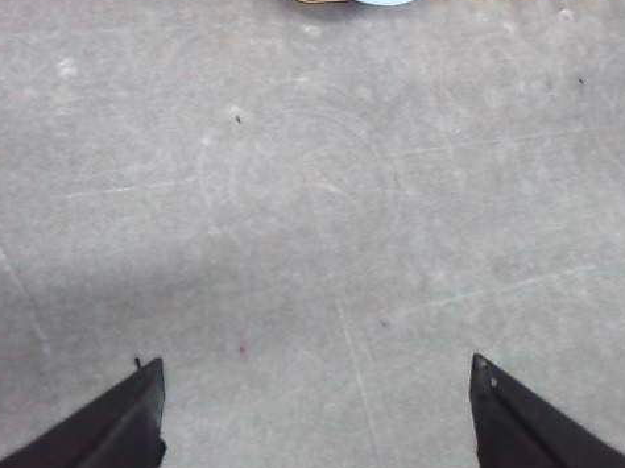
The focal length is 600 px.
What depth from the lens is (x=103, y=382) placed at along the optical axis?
247 millimetres

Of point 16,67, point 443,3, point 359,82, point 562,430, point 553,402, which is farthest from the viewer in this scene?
point 443,3

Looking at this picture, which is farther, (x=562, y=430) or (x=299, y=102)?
(x=299, y=102)

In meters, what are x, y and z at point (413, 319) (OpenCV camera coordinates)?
(0.049, 0.042, 0.293)

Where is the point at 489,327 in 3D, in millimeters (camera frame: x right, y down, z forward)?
(90, 47, 303)

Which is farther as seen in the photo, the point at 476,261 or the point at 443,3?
the point at 443,3

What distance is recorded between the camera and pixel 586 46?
379mm

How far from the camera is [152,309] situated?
0.26 meters

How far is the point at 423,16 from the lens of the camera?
350 mm

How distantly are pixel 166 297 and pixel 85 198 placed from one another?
0.186 ft

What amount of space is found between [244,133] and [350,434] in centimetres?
15.1

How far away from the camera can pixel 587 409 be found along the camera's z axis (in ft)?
1.00

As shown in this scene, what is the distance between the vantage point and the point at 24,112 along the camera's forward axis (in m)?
0.27

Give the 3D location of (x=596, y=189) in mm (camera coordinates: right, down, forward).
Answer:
(165, -26, 348)

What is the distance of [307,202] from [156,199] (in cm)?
7.2

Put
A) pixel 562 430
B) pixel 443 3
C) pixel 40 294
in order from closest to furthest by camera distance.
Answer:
pixel 562 430
pixel 40 294
pixel 443 3

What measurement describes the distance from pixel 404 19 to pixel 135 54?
6.02 inches

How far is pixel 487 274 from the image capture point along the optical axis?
1.021ft

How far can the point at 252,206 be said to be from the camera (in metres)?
0.29

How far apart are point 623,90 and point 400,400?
0.814ft

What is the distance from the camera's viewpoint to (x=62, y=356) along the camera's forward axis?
0.806 feet

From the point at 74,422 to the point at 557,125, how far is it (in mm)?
328

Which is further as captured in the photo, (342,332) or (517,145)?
(517,145)
